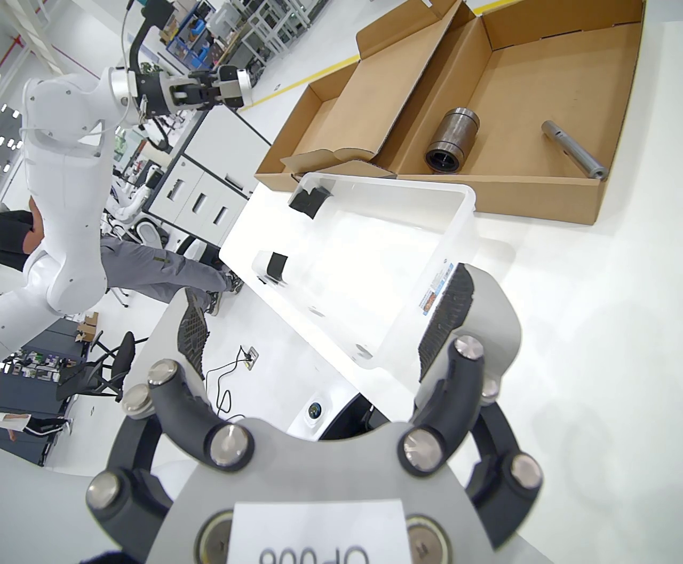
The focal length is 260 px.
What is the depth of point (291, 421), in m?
1.351
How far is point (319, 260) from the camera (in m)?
0.490
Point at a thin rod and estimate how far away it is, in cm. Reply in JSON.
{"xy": [574, 148], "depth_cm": 23.6}
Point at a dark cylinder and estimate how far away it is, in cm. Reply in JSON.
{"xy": [453, 139], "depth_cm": 33.7}
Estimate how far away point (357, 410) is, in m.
0.777
